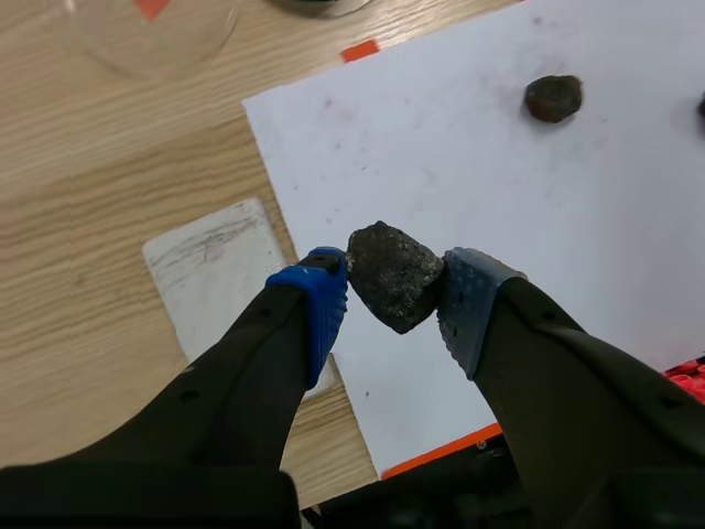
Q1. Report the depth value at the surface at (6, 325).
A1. approximately 9 inches

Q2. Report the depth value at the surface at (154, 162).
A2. approximately 9 inches

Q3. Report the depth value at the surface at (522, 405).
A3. approximately 4 inches

